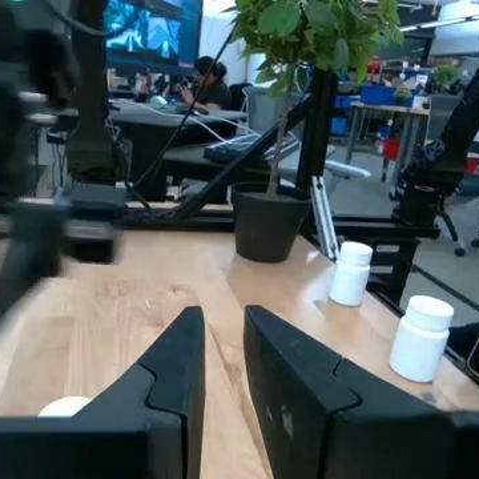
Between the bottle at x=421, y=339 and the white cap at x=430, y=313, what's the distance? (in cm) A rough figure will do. Approximately 3 centimetres.
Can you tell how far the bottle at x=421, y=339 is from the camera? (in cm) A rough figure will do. Close to 38 centimetres.
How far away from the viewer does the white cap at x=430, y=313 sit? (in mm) Approximately 376 millimetres.
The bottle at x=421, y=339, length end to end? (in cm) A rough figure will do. Somewhere around 8 centimetres.
